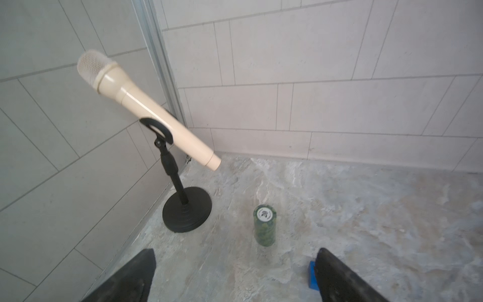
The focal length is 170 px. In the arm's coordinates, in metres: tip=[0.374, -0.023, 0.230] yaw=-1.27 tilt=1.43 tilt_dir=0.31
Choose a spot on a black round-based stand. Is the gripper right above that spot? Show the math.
Black round-based stand: at (187, 210)
Spot straight below the gripper: below the picture
Gap right in the picture ≈ -0.125 m
Gap up in the picture ≈ 0.197 m
Picture right, in the arm's axes = (cos(yaw), sin(yaw)) = (cos(-1.27), sin(-1.27)) = (0.296, -0.955)
Picture up, in the arm's axes = (-sin(yaw), cos(yaw)) = (0.955, 0.296)
Move = gap right * picture right + gap up * picture up = -0.125 * (0.296, -0.955) + 0.197 * (0.955, 0.296) = (0.151, 0.178) m
Goal = tip + move = (0.374, -0.023) + (0.151, 0.178) = (0.525, 0.155) m
Length of the move = sqrt(0.151^2 + 0.178^2) = 0.233 m
Lined up (within 0.02 m)? 0.233 >= 0.02, so no
